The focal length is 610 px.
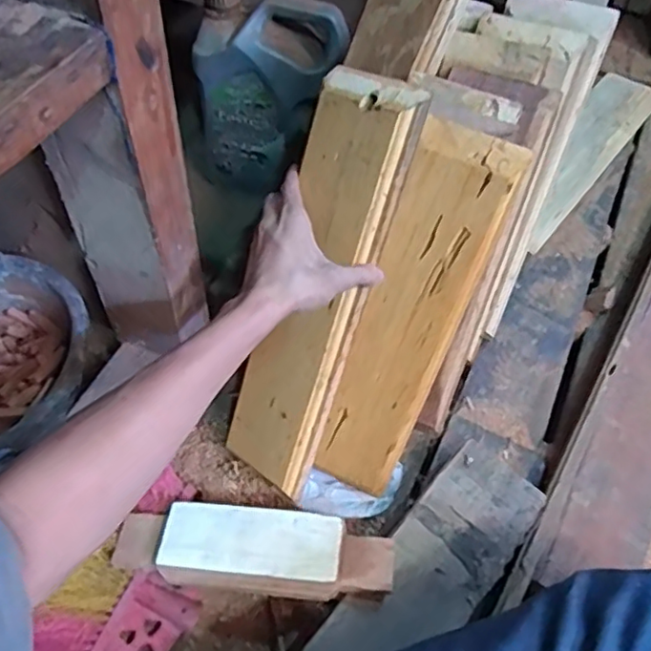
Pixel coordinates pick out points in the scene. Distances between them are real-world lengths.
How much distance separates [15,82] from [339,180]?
11.04 inches

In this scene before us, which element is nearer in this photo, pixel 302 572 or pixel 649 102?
pixel 302 572

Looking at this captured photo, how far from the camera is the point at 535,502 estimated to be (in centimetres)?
61.6

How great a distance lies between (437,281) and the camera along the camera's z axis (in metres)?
0.555

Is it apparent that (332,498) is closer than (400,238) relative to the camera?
No

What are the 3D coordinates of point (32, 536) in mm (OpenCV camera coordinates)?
(-168, 122, 350)

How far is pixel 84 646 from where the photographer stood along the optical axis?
21.80 inches

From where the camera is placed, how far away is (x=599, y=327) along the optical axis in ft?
2.663

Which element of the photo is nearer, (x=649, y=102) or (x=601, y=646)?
(x=601, y=646)

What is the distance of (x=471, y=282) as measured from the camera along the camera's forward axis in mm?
552

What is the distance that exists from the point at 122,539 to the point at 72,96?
429mm

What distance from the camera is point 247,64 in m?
0.762

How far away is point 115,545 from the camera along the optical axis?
600 mm

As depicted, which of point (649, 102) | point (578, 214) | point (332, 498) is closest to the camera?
point (332, 498)

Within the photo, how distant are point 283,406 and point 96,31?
1.215 feet

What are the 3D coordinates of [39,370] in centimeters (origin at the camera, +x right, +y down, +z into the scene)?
(-27.7, 4.4, 59.0)

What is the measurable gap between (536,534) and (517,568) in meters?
0.041

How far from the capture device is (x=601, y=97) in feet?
3.434

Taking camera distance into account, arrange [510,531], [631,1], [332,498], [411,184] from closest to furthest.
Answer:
1. [411,184]
2. [510,531]
3. [332,498]
4. [631,1]

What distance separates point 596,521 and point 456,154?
398 millimetres

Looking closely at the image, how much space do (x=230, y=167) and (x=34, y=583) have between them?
2.156 ft

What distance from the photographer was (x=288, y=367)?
0.595 meters

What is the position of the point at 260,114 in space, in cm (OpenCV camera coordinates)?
(-8.7, -28.1, 81.0)
